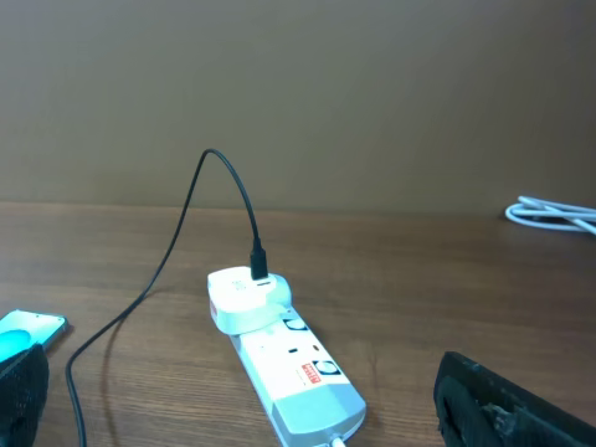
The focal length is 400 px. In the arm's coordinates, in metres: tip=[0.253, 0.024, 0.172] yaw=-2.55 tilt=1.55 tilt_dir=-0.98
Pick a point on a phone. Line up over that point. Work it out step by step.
Phone: pixel (24, 329)
Where the gripper would land: below the picture
Offset right in the picture ≈ -0.210 m
Offset up in the picture ≈ 0.225 m
Picture right, in the arm's axes = (cos(yaw), sin(yaw)) = (cos(-2.55), sin(-2.55)) = (-0.830, -0.558)
Picture up, in the arm's axes = (-sin(yaw), cos(yaw)) = (0.558, -0.830)
Move = offset right × picture right + offset up × picture up = -0.210 × (-0.830, -0.558) + 0.225 × (0.558, -0.830) = (0.300, -0.070) m
New position = tip + move = (0.253, 0.024) + (0.300, -0.070) = (0.553, -0.046) m
Length of the move = √(0.300² + (-0.070)²) = 0.308 m
Lined up before the move (within 0.02 m)? 0.308 ≥ 0.02, so no
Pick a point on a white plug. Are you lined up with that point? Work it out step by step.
White plug: pixel (250, 302)
Where the gripper would land: below the picture
Offset right in the picture ≈ 0.003 m
Offset up in the picture ≈ 0.207 m
Picture right, in the arm's axes = (cos(yaw), sin(yaw)) = (cos(-2.55), sin(-2.55)) = (-0.830, -0.558)
Picture up, in the arm's axes = (-sin(yaw), cos(yaw)) = (0.558, -0.830)
Move = offset right × picture right + offset up × picture up = 0.003 × (-0.830, -0.558) + 0.207 × (0.558, -0.830) = (0.113, -0.173) m
New position = tip + move = (0.253, 0.024) + (0.113, -0.173) = (0.366, -0.149) m
Length of the move = √(0.113² + (-0.173)²) = 0.207 m
Lined up (within 0.02 m)? 0.207 ≥ 0.02, so no
